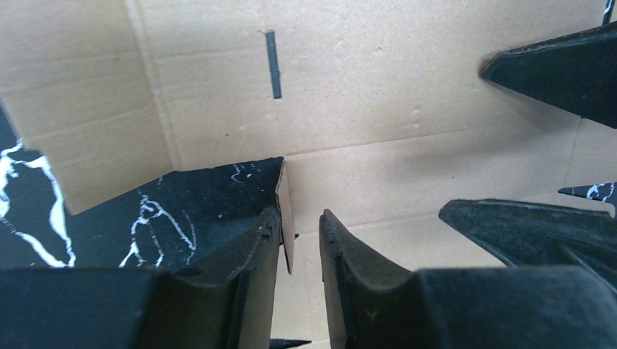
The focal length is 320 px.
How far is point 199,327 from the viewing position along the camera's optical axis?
4.9 cm

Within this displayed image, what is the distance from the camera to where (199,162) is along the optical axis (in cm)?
16.1

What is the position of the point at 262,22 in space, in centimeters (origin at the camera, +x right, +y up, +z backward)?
(-1.8, 6.9, -14.0)

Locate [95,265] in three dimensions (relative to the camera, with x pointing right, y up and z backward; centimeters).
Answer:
(-11.8, -5.0, -17.7)

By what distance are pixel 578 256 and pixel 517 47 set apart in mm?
105

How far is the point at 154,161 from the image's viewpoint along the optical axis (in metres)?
0.158

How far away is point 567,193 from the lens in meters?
0.204

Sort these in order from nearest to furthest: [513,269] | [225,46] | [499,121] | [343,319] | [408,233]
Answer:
1. [513,269]
2. [343,319]
3. [225,46]
4. [499,121]
5. [408,233]

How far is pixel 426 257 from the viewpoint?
0.207m

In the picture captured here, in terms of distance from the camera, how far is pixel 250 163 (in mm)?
166

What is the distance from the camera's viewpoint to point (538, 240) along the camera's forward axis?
3.95 inches

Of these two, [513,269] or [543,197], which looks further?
[543,197]

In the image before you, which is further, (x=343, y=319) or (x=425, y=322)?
(x=343, y=319)

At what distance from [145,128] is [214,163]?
36 mm

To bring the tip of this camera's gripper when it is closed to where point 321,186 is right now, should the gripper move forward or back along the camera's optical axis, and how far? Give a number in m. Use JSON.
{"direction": "forward", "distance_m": 0.027}

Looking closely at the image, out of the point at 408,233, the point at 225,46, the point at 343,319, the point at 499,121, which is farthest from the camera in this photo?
the point at 408,233

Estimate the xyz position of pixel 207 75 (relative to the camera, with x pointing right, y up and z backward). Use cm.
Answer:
(-4.4, 4.7, -14.5)

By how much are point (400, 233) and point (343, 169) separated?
59 millimetres

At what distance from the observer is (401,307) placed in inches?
1.61

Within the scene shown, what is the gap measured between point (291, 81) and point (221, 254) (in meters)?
0.094

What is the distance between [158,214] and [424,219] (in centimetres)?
15.6

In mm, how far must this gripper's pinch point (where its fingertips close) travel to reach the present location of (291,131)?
43

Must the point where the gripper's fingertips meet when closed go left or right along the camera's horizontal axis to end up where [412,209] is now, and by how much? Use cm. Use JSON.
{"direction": "right", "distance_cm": 6.9}

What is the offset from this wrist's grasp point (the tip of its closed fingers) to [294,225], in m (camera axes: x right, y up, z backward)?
(-0.003, -0.010, -0.033)

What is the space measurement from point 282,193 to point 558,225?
4.38 inches

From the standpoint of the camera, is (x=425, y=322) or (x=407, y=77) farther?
(x=407, y=77)

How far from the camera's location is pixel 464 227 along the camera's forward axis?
0.117 meters
